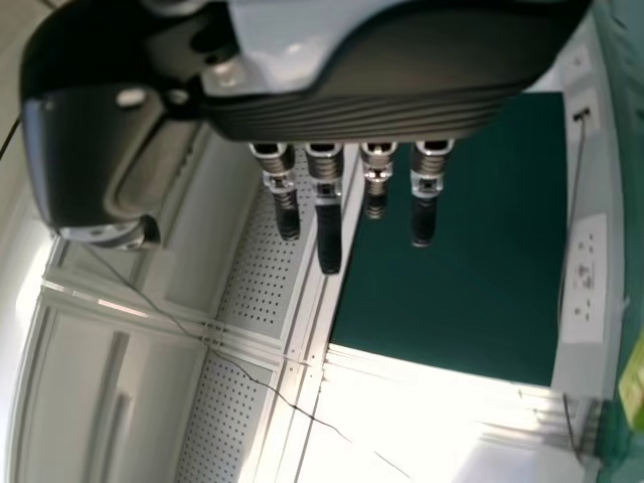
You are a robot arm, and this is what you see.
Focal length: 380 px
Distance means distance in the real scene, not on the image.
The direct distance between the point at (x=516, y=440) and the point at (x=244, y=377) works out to 0.66 m.
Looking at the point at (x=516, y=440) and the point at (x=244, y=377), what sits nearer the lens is the point at (x=516, y=440).
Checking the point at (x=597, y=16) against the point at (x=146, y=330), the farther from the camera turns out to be the point at (x=146, y=330).
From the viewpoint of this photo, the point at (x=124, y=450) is 0.82 m away.
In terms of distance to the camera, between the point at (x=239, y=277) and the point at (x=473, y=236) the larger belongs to the point at (x=239, y=277).
